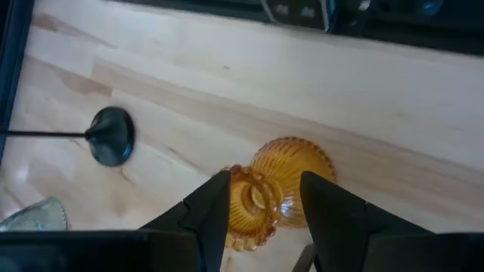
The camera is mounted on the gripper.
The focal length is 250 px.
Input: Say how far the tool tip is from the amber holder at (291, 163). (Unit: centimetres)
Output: 3.9cm away.
